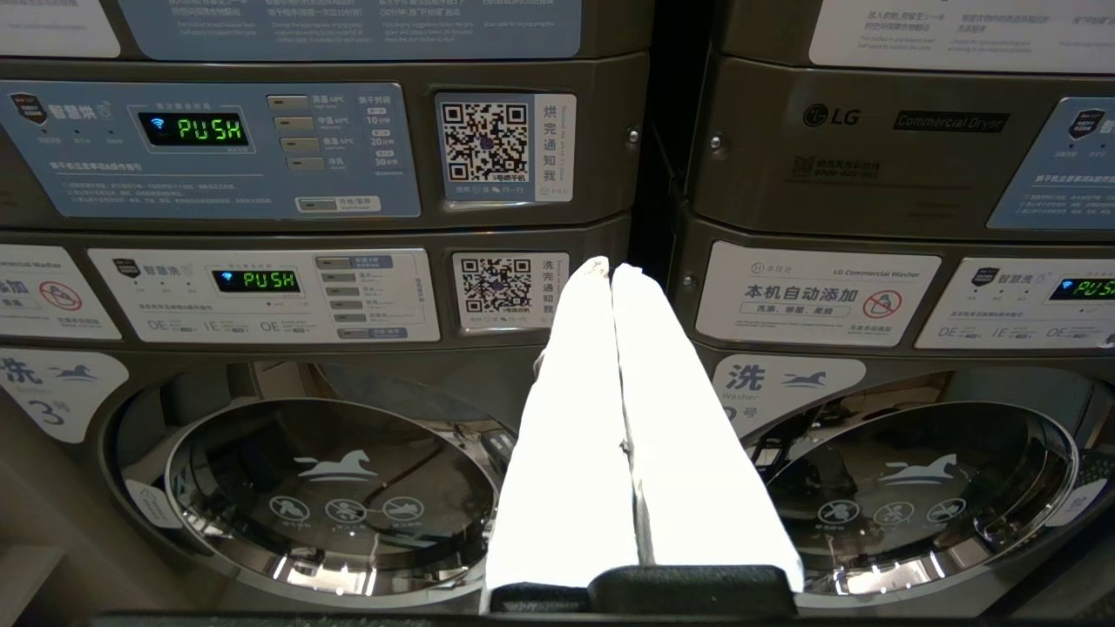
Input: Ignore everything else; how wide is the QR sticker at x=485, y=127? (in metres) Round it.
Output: approximately 0.06 m
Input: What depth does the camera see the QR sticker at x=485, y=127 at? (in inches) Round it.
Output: approximately 16 in
